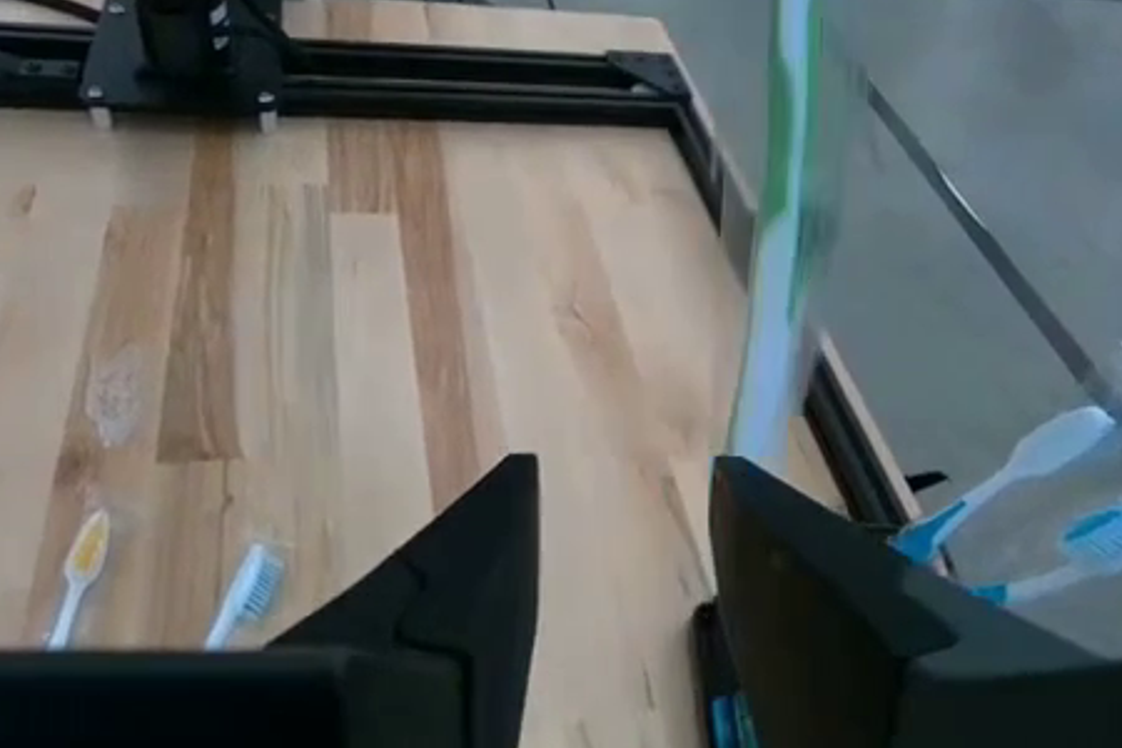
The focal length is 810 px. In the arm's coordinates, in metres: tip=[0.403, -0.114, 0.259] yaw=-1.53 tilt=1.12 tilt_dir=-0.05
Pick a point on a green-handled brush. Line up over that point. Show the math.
Green-handled brush: pixel (769, 270)
Going straight down, the gripper lands: below the image
Error right in the image ≈ 0.029 m
Error up in the image ≈ 0.049 m
Image right, in the arm's axes = (cos(yaw), sin(yaw)) = (cos(-1.53), sin(-1.53)) = (0.041, -0.999)
Image up, in the arm's axes = (-sin(yaw), cos(yaw)) = (0.999, 0.041)
Move = error right * image right + error up * image up = 0.029 * (0.041, -0.999) + 0.049 * (0.999, 0.041) = (0.050, -0.027) m
Goal = tip + move = (0.403, -0.114) + (0.050, -0.027) = (0.453, -0.141) m
Distance to move = sqrt(0.050^2 + (-0.027)^2) = 0.057 m
Lined up before the move (within 0.02 m)? 0.057 >= 0.02, so no
